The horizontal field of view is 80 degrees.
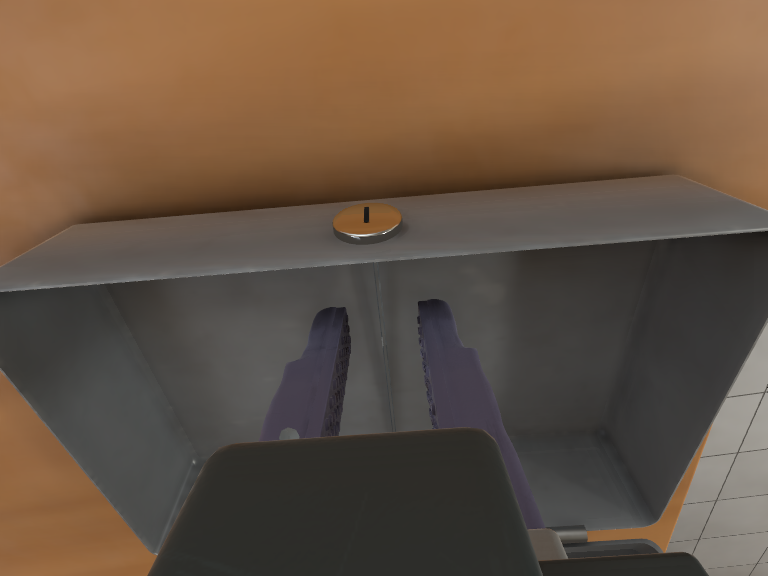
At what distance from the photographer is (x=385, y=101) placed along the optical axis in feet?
0.507

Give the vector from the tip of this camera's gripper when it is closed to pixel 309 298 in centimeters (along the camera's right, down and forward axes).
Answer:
(-3.2, -0.9, 3.0)

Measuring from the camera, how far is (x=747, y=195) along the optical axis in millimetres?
178

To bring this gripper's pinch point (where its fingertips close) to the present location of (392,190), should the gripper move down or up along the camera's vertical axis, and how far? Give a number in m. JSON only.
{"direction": "up", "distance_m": 0.050}

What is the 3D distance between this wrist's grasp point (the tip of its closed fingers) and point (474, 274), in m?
0.049

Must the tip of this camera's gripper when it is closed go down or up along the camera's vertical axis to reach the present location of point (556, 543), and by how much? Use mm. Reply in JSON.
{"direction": "down", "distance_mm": 25}

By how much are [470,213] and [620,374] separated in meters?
0.137

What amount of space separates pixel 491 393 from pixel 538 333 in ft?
0.377

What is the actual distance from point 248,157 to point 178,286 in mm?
66

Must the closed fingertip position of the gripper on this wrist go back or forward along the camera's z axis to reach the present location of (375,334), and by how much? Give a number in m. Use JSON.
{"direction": "forward", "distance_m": 0.043}

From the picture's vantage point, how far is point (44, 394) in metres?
0.166

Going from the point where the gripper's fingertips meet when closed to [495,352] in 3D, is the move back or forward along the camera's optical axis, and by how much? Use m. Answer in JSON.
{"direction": "forward", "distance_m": 0.051}

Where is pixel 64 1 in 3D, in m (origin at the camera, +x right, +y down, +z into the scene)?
(-0.094, -0.085, 0.136)

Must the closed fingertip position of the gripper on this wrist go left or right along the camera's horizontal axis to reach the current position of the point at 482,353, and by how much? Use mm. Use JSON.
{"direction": "right", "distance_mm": 47}

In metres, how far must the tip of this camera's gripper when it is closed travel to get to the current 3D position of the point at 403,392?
0.079

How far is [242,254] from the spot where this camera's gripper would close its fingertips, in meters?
0.057

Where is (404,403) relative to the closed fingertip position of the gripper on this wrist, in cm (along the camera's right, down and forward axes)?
(1.1, 4.7, 7.2)

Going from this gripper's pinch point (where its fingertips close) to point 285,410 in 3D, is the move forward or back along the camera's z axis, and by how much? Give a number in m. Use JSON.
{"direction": "back", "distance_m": 0.060}

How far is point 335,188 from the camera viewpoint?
0.172 meters

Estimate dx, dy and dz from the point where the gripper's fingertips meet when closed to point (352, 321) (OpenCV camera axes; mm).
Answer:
(-14, 2, 38)
